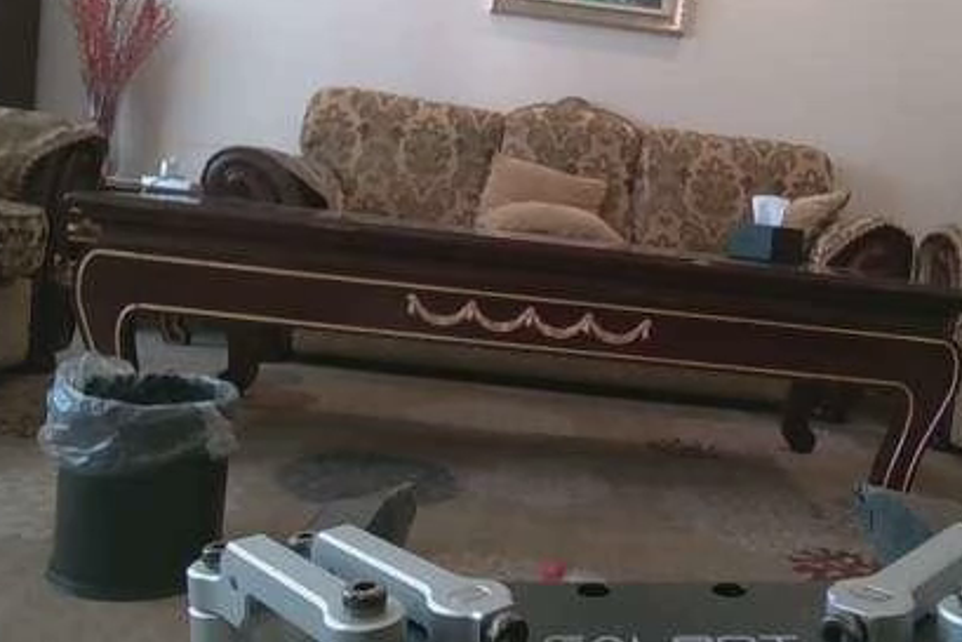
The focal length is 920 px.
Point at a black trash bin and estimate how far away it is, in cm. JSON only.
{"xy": [142, 443], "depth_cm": 118.3}
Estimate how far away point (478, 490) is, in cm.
185.8
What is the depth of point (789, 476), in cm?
223.9
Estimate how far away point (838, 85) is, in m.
3.86
